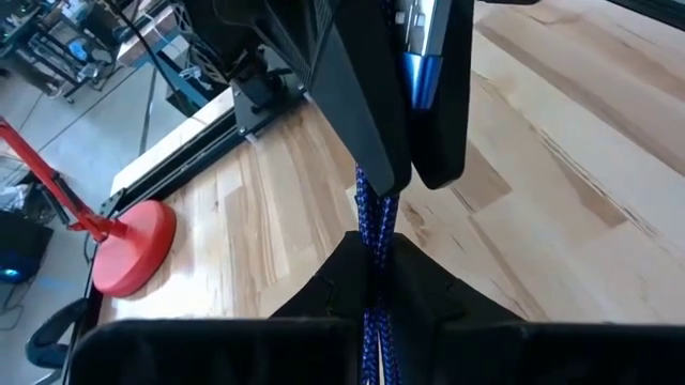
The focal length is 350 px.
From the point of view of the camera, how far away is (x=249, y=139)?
526 millimetres

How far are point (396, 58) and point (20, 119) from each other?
6.71m

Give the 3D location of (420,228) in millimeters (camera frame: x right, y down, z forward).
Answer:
(68, 30, 313)

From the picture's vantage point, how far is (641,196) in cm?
23.9

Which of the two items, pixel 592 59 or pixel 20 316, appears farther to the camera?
pixel 20 316

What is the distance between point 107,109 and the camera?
14.393ft

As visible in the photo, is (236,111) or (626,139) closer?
(626,139)

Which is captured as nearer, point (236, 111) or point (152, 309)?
point (152, 309)

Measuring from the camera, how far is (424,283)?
72mm

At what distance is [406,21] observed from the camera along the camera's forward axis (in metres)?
0.08

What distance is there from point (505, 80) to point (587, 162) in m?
0.12

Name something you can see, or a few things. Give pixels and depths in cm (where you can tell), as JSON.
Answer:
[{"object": "blue connector shell", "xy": [421, 64], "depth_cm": 7.3}, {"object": "braided cord", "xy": [386, 222]}]

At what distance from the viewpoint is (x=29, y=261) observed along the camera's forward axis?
3039 millimetres

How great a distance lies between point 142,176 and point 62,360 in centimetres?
30.4

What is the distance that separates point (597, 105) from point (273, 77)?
0.40 m

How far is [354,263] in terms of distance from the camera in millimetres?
83

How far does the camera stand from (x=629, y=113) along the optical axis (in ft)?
0.89

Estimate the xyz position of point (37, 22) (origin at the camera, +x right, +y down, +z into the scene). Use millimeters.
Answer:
(-4067, -2289, 4557)
